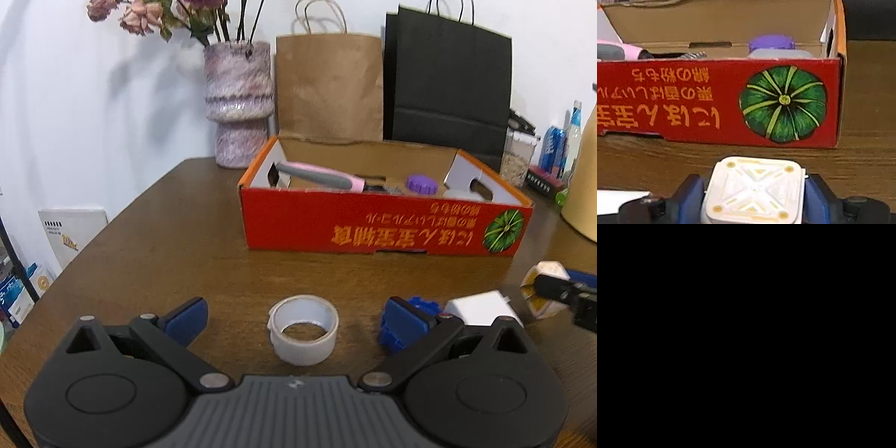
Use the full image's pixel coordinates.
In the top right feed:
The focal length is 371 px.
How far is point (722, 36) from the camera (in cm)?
47.1
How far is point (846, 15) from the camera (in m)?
0.458
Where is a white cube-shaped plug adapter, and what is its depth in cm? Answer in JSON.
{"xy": [750, 186], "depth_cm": 12.9}
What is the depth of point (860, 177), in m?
0.229
